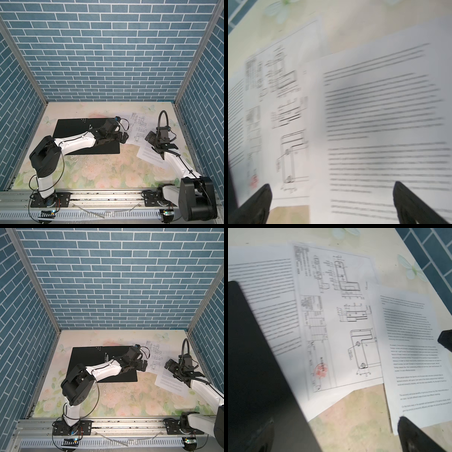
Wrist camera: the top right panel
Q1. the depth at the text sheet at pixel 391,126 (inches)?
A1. 6

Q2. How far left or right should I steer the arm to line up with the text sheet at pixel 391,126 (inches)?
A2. 3 to the right

